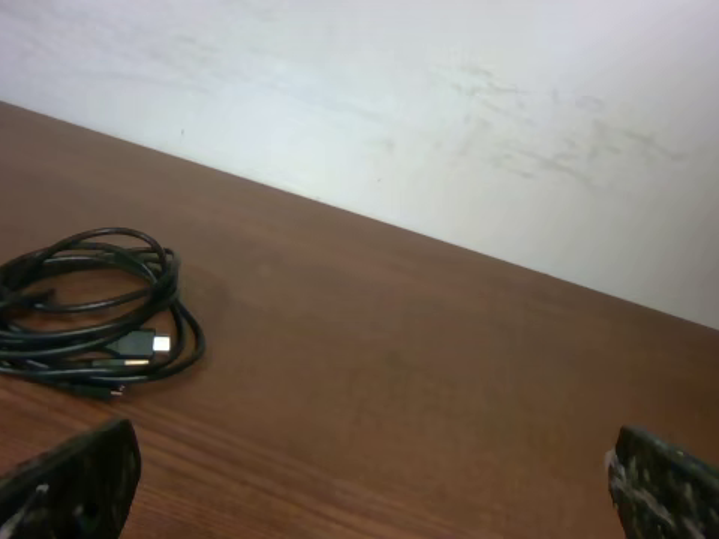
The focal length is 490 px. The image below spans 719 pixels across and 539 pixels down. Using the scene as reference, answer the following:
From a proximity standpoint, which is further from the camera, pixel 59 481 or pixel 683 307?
pixel 683 307

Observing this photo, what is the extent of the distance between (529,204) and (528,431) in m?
0.314

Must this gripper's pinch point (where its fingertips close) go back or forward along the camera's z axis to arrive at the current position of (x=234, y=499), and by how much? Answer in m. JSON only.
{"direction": "forward", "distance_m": 0.169}

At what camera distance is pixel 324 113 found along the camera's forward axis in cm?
59.1

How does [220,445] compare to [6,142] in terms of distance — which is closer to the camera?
[220,445]

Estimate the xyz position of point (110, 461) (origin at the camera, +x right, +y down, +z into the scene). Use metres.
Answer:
(-0.044, 0.034, 0.087)

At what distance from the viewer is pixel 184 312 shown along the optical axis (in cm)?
37.5

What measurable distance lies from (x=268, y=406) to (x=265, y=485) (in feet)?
0.194

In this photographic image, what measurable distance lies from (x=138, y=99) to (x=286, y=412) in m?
0.503

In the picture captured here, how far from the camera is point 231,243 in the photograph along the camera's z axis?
49.6 cm

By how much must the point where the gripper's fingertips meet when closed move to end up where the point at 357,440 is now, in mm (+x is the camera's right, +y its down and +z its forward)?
(-5, 77, 221)

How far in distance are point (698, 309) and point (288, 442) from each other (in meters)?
0.564

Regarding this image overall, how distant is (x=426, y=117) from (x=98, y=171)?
1.250 feet

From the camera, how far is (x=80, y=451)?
7.9 centimetres

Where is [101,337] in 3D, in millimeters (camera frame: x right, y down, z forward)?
(-164, 43, 314)

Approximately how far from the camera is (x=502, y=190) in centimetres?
58.6

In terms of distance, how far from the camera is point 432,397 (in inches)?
14.49

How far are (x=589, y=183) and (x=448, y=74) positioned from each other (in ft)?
0.684

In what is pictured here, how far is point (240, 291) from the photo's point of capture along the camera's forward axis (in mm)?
428

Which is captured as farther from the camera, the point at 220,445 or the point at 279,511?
the point at 220,445

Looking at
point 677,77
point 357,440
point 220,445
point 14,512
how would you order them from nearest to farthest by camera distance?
point 14,512
point 220,445
point 357,440
point 677,77

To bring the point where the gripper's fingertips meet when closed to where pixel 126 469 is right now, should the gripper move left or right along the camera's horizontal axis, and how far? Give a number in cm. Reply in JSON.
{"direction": "left", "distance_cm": 4.7}

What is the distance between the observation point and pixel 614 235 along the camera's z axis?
1.904 ft

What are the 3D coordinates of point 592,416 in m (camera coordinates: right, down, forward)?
(0.192, 0.122, 0.392)

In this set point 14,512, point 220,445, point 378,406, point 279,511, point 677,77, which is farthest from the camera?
point 677,77

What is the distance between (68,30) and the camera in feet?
2.018

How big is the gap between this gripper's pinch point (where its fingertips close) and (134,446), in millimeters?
48
